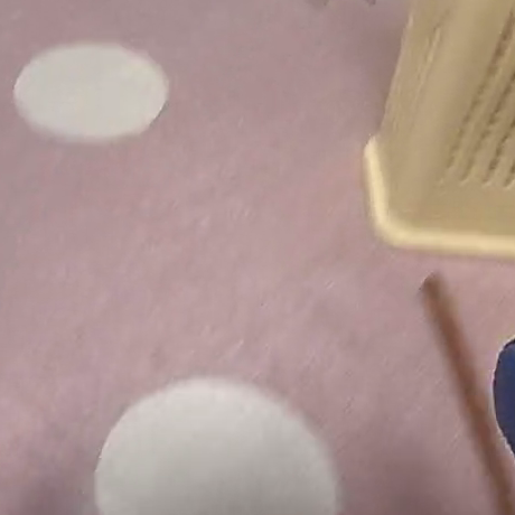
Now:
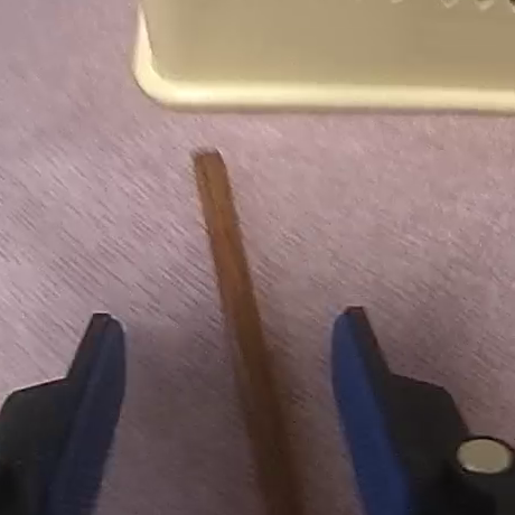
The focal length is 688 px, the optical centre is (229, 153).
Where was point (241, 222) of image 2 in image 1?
[452, 324]
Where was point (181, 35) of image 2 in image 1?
[421, 204]
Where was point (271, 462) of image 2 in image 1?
[487, 462]
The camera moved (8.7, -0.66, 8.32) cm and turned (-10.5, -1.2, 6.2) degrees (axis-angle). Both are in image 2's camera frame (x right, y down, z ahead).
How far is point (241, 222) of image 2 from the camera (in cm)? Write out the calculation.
In image 1: (452, 324)
Lens distortion: too large to triangulate
Estimated depth ≈ 15.6 cm
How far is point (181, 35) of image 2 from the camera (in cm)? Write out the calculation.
In image 1: (421, 204)
Lens distortion: too large to triangulate
Estimated depth ≈ 16.3 cm
